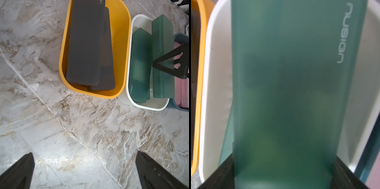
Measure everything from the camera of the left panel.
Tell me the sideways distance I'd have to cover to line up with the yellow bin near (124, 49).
Right 10.2 centimeters
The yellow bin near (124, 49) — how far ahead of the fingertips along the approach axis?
Around 24.1 centimeters
